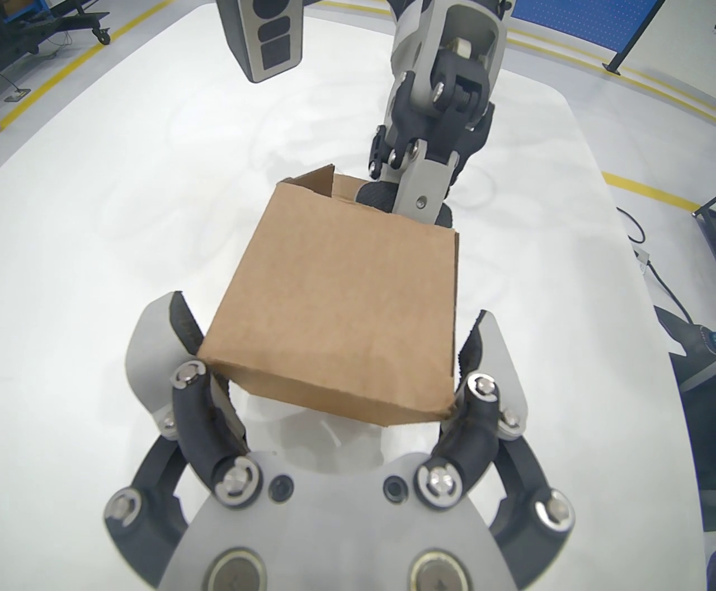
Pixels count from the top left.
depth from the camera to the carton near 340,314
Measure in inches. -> 3.5 in
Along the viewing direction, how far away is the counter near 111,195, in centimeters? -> 19.9 cm
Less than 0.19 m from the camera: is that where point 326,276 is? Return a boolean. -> true
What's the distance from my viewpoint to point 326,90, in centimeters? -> 29.6 cm
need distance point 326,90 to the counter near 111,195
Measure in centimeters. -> 24.6 cm
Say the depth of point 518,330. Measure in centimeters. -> 19.0 cm
